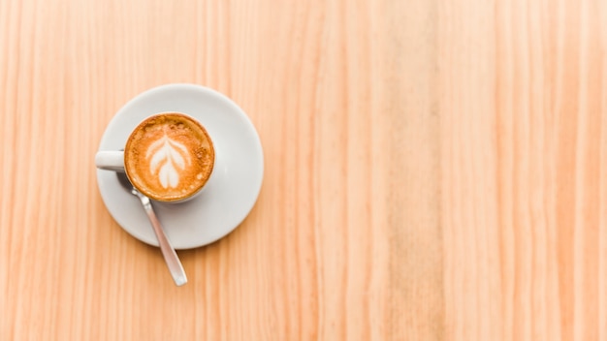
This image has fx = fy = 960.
how about the metal spoon at pixel (159, 233), is it farther than 20 in from the camera
yes
Does the coffee cup at pixel (164, 157) lie beyond 50 in of the camera?
no
Camera distance of the white saucer at pixel (219, 187) in inches? Digits only.
33.1
